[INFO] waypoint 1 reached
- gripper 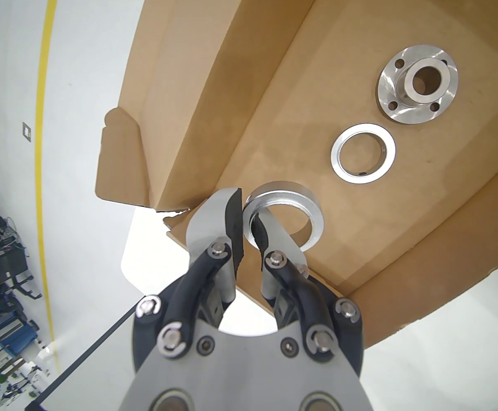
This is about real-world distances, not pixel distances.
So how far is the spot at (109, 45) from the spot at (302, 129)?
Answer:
Around 135.4 cm
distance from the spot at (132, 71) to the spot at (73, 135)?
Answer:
Around 141.8 cm
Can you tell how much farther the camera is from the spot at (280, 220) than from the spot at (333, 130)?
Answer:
Around 4.5 cm
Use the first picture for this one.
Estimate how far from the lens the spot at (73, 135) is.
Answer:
Around 127.2 cm
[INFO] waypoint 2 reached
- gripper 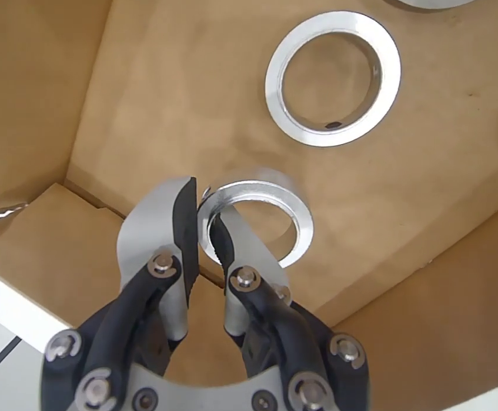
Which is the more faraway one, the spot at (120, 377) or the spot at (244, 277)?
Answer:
The spot at (244, 277)
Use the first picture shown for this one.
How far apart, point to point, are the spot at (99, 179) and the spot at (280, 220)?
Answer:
Around 20.0 cm
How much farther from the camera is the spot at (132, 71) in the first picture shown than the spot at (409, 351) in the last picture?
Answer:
16.5 cm
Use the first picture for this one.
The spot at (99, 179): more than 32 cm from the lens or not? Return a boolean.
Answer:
False
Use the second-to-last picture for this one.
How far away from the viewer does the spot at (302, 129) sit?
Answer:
Around 18.4 cm
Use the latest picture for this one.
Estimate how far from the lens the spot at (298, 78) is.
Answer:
Around 12.4 cm
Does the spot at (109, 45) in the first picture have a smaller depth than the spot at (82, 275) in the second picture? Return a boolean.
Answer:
False
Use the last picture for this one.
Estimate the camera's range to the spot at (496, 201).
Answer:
Around 13.5 cm
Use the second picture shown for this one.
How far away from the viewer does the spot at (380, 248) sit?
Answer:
Around 15.5 cm
